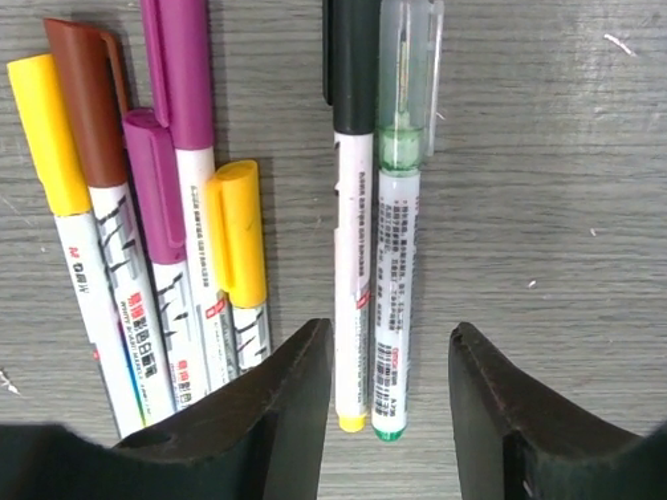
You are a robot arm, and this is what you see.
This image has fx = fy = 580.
Input: is the camera less than 0.33 metres away from point (397, 195)
Write 1 for yes and 0 for no.
Output: 1
Input: What's the camera-distance offset of point (130, 360) beyond point (337, 198) (m)?
Output: ~0.034 metres.
Input: Using depth, how far is point (337, 198) from point (25, 417) (m)?
Output: ~0.145 metres.
